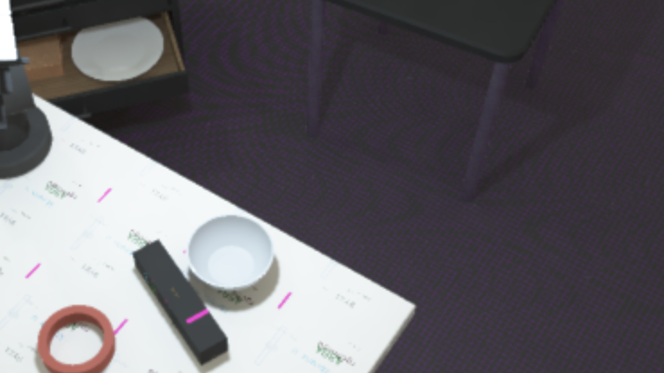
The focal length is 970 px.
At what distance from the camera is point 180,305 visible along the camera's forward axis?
1257 mm

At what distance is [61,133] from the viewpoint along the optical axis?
4.819 ft

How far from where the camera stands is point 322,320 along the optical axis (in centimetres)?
129.8

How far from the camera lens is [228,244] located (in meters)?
1.35

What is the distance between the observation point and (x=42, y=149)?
1.41 meters

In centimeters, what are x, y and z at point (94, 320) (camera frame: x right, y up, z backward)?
(-31.6, -17.8, -126.0)

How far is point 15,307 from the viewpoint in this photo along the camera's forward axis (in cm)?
128.2

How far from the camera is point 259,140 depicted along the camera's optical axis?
7.420 feet

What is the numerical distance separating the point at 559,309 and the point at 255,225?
91.2 cm

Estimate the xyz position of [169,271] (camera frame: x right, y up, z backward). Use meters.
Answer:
(-0.218, -0.115, -1.287)

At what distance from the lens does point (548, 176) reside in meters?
2.23

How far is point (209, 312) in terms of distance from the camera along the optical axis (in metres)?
1.25

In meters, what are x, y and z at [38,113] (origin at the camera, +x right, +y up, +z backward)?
(-0.449, 0.112, -1.445)
